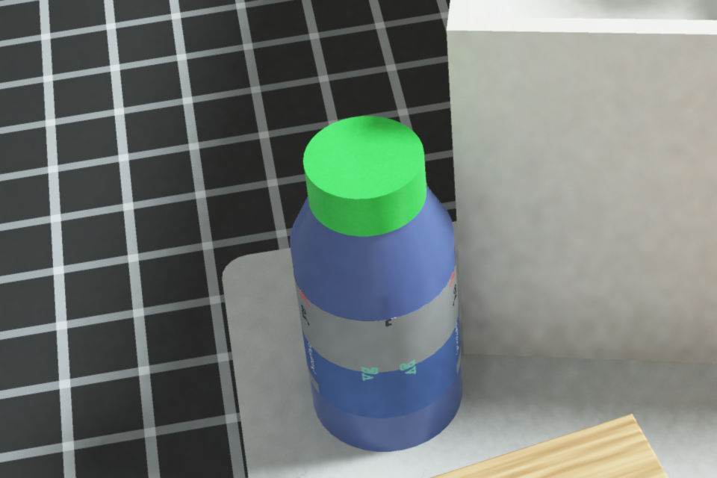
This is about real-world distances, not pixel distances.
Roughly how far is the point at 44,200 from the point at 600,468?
0.768 ft

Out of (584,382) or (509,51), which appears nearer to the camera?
(509,51)

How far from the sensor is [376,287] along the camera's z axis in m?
0.45

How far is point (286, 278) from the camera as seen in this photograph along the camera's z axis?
549 mm

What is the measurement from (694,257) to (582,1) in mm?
168

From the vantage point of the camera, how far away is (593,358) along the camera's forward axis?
518 millimetres

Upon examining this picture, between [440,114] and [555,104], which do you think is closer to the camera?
[555,104]

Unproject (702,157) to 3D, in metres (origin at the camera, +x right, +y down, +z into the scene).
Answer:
(0.087, -0.021, 0.457)

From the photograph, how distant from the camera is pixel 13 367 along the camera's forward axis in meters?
0.54

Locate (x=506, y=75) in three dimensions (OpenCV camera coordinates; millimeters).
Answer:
(36, -40, 446)

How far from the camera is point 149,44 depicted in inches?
25.01

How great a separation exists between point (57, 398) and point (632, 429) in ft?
0.59

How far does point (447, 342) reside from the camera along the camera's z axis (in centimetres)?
48.2

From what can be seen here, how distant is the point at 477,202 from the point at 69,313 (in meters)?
0.14

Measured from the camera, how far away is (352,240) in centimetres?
45.0

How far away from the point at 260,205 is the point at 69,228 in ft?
0.20

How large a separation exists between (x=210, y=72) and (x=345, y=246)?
0.19m

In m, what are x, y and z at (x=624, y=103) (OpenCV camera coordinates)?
(0.066, -0.033, 0.448)

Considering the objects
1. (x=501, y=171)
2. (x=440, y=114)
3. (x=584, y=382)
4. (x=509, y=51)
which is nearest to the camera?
(x=509, y=51)

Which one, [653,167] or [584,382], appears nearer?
[653,167]

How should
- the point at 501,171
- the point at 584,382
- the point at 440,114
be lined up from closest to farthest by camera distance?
the point at 501,171 → the point at 584,382 → the point at 440,114

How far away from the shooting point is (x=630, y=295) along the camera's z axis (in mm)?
497

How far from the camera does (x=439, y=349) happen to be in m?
0.48
